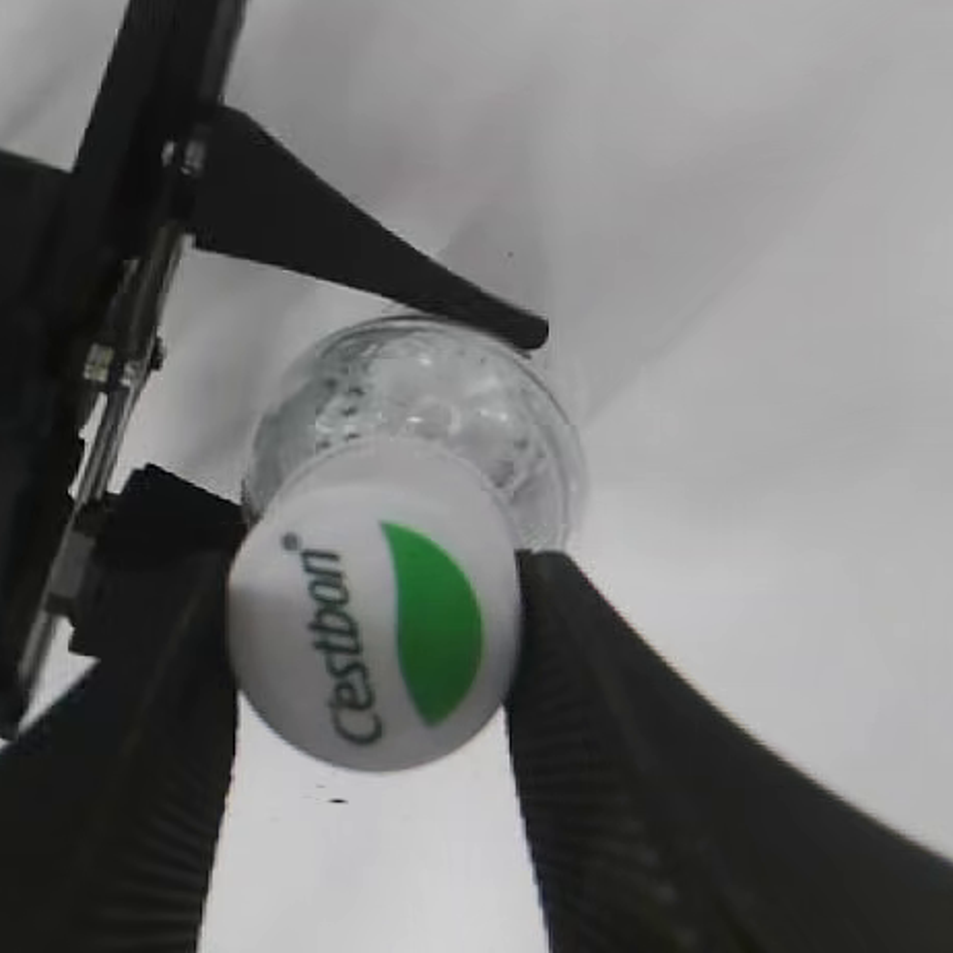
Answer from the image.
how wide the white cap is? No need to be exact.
About 3 centimeters

